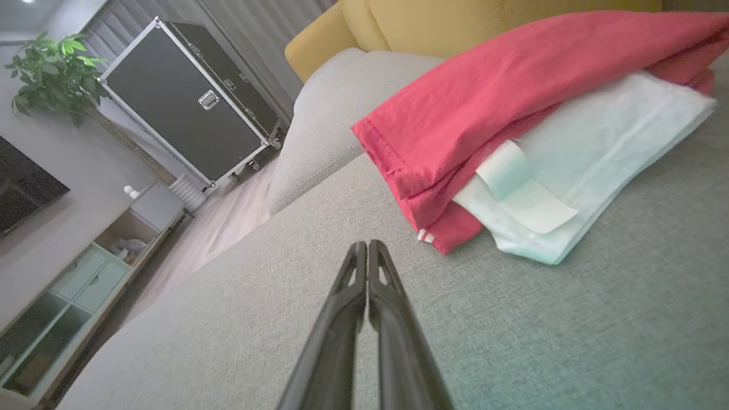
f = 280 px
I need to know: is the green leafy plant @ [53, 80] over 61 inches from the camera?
Yes
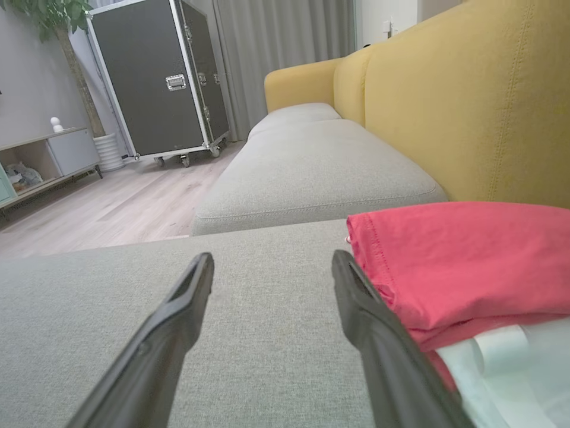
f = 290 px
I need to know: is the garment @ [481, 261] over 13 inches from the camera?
No
